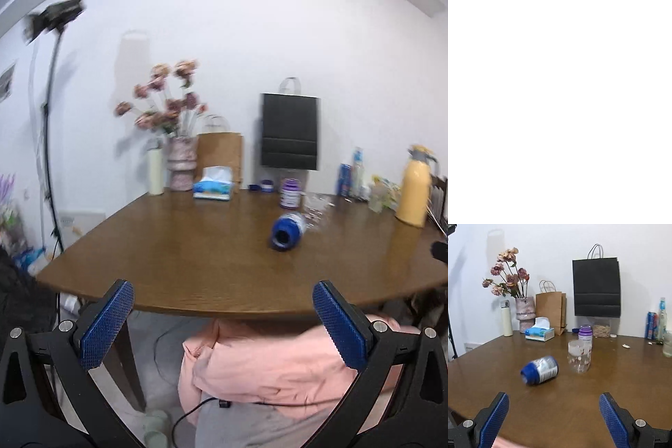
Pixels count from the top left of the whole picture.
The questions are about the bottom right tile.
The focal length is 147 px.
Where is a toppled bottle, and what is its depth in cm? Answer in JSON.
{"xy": [541, 370], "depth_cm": 38.5}
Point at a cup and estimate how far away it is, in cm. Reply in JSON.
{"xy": [579, 356], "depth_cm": 42.3}
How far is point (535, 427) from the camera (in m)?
0.264
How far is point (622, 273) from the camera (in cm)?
70.2
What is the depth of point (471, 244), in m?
0.934
